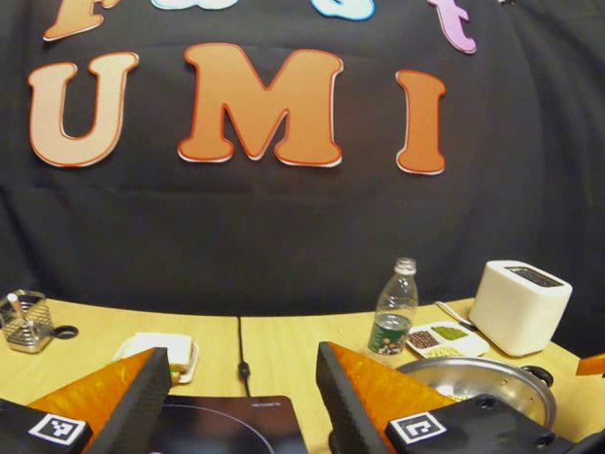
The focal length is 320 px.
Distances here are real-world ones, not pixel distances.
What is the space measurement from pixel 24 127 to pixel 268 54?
2.186 ft

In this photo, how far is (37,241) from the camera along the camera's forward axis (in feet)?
1.913

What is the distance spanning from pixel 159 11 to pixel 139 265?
740 millimetres

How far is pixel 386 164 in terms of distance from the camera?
28.47 inches

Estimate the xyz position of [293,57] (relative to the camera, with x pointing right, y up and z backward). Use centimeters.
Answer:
(0.0, 43.8, -62.0)

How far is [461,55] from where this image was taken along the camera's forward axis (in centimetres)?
70.7

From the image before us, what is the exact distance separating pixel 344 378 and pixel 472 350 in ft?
1.757

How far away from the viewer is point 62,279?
0.617 m

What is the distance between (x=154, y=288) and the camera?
26.75 inches

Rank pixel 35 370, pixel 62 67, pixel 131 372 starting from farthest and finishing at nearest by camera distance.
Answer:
pixel 62 67
pixel 35 370
pixel 131 372

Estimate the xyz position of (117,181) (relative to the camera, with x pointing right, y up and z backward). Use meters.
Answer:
(-0.412, 0.116, -0.599)

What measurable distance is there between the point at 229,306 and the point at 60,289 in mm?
463

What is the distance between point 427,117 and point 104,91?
80.5 centimetres

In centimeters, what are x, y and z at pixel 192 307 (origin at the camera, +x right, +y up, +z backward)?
(-26.4, -23.2, -71.2)

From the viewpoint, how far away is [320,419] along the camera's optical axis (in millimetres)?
366

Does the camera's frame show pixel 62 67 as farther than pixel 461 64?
No

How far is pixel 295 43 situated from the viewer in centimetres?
62.0

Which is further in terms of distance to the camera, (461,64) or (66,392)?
(461,64)

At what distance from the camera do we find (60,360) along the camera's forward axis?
14.67 inches

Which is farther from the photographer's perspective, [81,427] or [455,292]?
[455,292]

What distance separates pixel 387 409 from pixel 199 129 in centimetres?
65.9

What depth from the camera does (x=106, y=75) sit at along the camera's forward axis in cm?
53.9

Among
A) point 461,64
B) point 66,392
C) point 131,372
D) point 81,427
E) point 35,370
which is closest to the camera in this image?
point 81,427
